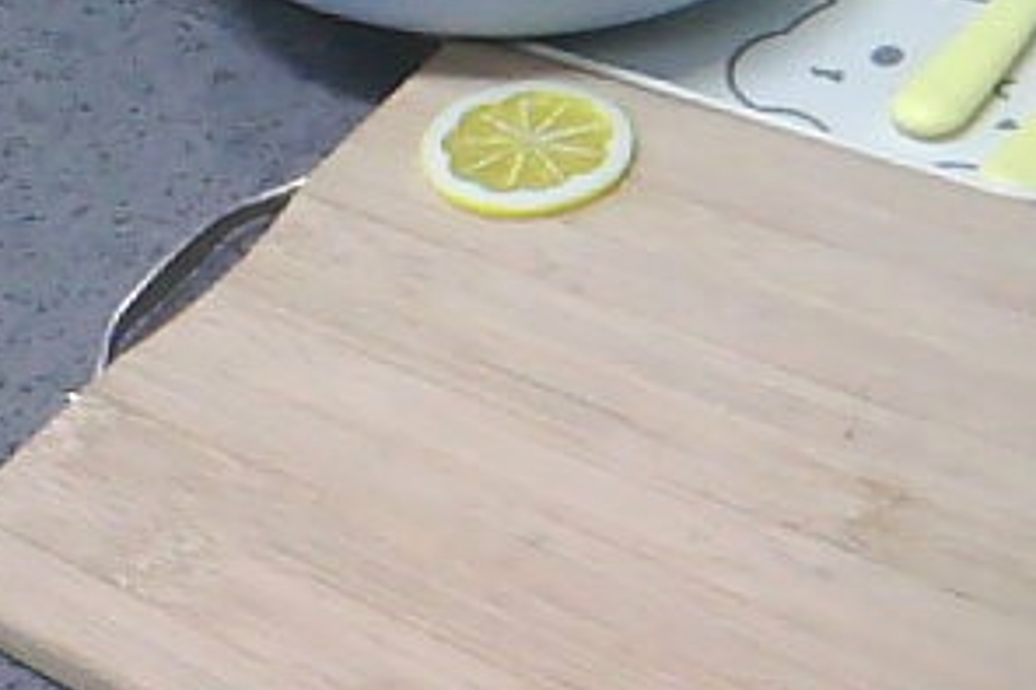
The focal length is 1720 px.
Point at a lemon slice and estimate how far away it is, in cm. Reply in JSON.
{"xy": [519, 148], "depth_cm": 47.4}
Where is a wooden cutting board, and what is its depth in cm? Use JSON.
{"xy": [638, 558], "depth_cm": 38.1}
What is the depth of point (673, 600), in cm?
37.2
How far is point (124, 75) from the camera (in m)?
0.548
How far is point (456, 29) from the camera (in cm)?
49.9
